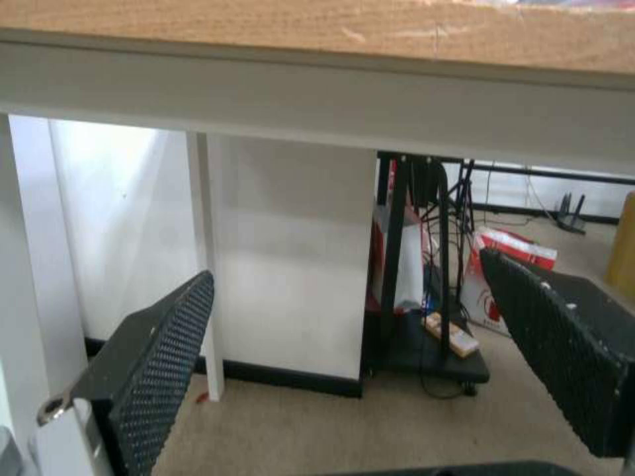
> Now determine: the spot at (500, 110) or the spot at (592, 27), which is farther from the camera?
the spot at (500, 110)
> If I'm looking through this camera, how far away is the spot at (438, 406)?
approximately 101.5 centimetres
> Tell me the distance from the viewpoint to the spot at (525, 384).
approximately 112.2 centimetres
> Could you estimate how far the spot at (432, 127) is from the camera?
approximately 20.0 centimetres
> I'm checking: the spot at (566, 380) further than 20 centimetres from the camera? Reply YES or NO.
NO
